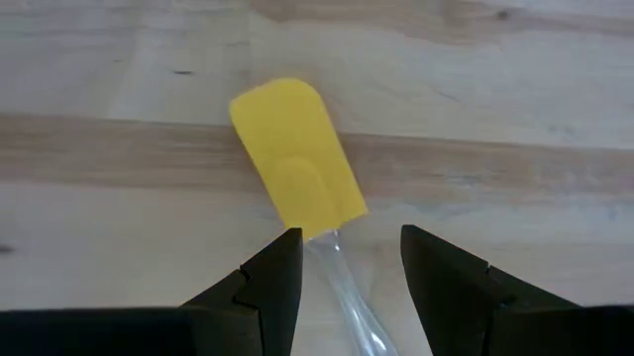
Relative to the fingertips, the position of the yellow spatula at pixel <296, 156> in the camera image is higher.
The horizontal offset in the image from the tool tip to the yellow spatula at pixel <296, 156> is 0.019 metres to the left.
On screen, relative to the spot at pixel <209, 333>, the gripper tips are higher.
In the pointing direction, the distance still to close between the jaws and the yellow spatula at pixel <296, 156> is 0.018 metres.
